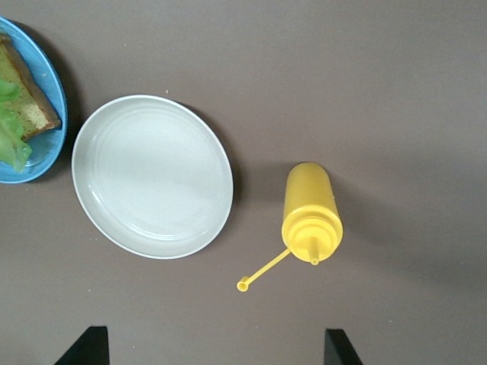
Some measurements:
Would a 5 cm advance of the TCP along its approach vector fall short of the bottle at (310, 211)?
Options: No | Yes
Yes

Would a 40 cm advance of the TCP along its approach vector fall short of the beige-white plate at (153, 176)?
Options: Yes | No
No

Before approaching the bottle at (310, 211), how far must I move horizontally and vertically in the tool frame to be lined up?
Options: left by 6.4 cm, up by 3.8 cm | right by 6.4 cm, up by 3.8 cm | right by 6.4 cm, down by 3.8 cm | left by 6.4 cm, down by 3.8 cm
right by 6.4 cm, up by 3.8 cm

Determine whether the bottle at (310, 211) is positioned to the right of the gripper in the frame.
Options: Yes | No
Yes

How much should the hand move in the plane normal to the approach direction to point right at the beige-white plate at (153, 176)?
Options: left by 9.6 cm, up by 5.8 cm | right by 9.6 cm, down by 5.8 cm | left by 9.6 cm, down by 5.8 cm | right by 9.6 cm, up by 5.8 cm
left by 9.6 cm, up by 5.8 cm

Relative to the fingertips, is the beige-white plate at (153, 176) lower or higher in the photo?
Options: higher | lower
higher

